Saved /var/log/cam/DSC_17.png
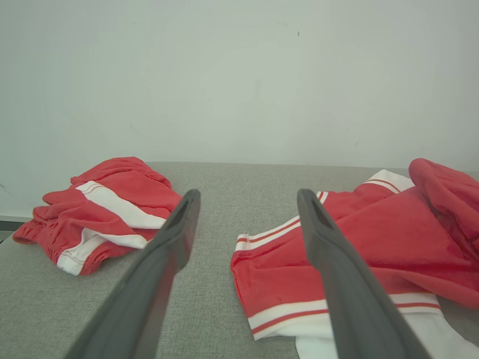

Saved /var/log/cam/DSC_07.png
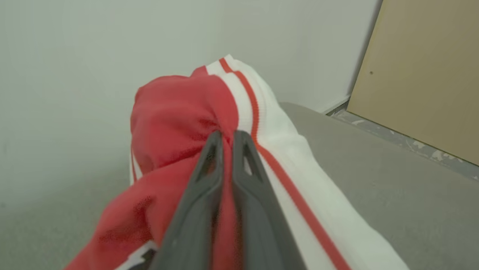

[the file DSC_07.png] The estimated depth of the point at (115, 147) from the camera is 49.5 centimetres.
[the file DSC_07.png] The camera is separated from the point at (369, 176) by 39.3 centimetres.
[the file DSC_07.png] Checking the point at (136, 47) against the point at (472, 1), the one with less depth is the point at (136, 47).
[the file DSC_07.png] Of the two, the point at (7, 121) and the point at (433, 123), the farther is the point at (433, 123).
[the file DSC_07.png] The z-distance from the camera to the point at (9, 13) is 30.0 centimetres.
